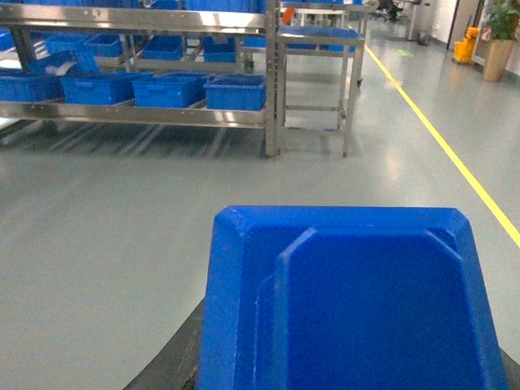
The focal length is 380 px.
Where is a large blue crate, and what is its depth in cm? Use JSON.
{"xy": [343, 310], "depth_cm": 6.2}
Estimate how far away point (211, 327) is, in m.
0.060
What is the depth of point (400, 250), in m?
0.064
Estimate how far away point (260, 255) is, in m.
0.063
